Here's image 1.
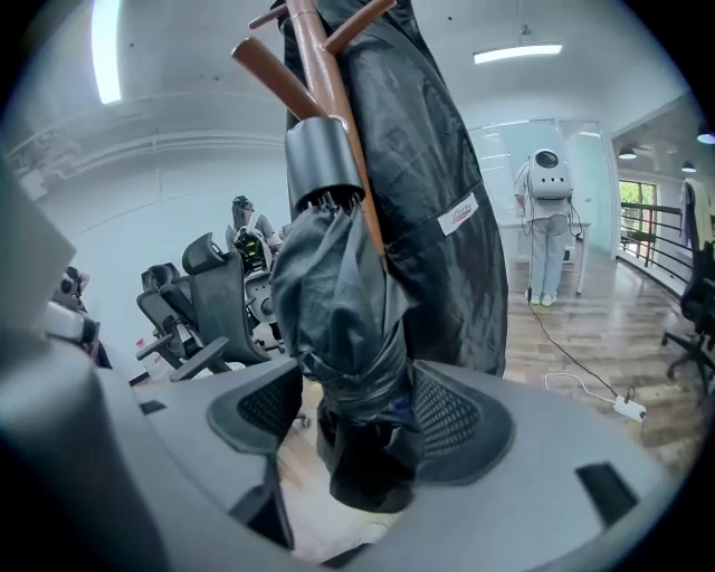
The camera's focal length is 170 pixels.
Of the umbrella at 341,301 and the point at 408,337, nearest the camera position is the umbrella at 341,301.
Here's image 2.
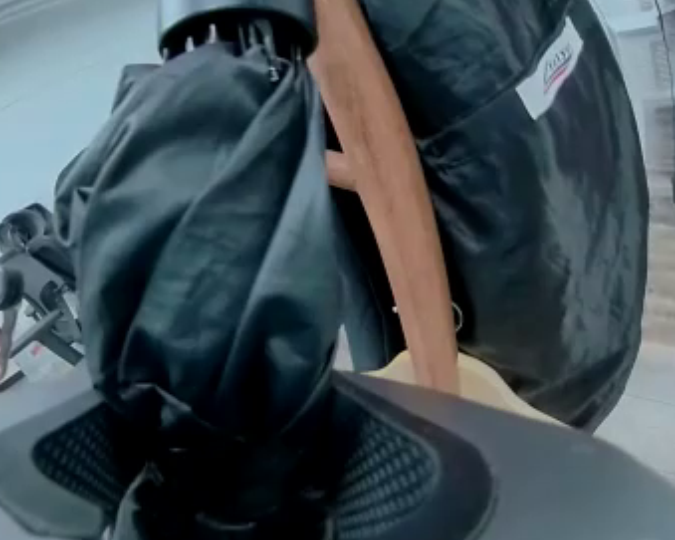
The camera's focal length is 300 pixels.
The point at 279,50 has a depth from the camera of 8.0 centimetres.
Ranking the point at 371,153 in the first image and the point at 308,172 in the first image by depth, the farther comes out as the point at 371,153 in the first image.
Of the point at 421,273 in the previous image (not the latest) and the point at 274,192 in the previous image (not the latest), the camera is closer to the point at 421,273 in the previous image (not the latest).
